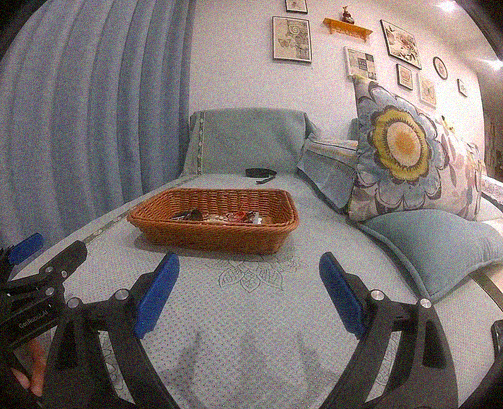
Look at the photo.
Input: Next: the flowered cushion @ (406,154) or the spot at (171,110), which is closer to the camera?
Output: flowered cushion @ (406,154)
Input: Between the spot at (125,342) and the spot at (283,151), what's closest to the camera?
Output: spot at (125,342)
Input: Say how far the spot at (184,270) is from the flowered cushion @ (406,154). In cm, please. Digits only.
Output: 49.3
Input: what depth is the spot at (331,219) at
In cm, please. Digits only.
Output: 46.7
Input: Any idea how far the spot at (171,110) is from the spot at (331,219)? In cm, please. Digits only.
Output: 114.8
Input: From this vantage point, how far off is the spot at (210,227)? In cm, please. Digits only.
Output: 26.1
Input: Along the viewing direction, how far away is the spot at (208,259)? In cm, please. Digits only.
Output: 28.4
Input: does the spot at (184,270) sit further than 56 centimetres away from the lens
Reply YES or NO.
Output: NO
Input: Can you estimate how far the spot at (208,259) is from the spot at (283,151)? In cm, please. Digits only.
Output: 101.5
